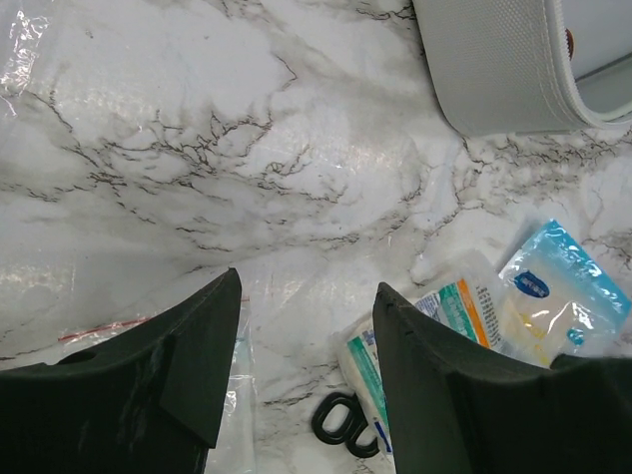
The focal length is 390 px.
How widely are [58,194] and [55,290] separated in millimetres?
44

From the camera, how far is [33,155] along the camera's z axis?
0.164 m

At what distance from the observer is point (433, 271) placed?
26.1 cm

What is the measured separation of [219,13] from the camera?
18.2 centimetres

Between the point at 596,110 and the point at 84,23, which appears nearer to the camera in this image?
the point at 84,23

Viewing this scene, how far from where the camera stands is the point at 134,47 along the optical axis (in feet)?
0.563

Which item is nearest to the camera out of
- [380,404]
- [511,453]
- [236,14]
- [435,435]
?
[511,453]

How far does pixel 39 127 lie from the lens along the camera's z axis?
163 millimetres

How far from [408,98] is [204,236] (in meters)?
0.142

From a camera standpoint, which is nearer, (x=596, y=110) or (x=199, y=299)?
(x=199, y=299)

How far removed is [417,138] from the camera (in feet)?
0.780

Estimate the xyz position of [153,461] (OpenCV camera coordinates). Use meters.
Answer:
(-0.033, 0.045, 0.077)

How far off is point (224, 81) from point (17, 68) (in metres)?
0.082

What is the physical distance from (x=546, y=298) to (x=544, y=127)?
160mm

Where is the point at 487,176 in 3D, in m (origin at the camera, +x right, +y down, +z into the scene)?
(0.117, -0.041, 0.265)

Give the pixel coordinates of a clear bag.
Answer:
[236, 437]

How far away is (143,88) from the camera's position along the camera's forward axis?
17.6cm

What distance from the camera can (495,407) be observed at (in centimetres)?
4.6
